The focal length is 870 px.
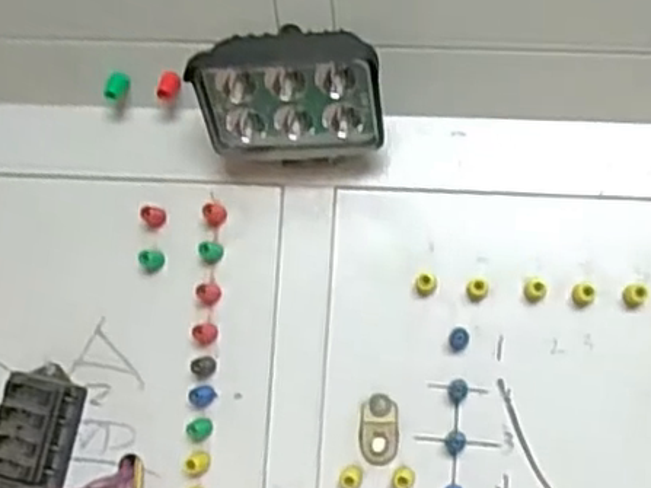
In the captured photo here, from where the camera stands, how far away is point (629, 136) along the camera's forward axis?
56.1cm

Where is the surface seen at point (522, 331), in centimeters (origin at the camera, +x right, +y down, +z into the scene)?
(12.6, 5.6, 54.8)

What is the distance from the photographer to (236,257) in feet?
1.915

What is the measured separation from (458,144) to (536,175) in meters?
0.055

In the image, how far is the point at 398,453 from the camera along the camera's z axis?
1.803 feet

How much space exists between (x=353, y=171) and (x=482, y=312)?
0.126m

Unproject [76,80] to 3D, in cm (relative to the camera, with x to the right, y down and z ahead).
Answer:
(-16.6, -10.9, 60.4)

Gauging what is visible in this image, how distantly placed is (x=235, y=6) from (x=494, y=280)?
23.4 centimetres

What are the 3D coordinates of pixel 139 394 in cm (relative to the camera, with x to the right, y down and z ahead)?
(-12.4, 10.0, 58.5)

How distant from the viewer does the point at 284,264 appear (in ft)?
1.896

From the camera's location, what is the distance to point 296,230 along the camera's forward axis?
57.9 cm

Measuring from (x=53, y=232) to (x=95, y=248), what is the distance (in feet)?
0.104

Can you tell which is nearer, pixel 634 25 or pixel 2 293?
pixel 634 25

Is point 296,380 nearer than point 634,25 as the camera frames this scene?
No

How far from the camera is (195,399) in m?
0.569

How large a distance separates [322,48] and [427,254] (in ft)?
0.480

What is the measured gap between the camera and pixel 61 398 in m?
0.571

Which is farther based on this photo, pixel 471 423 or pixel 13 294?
pixel 13 294

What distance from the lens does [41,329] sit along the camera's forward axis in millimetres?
599

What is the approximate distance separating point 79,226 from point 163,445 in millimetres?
157

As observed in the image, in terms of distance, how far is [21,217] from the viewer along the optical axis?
607mm
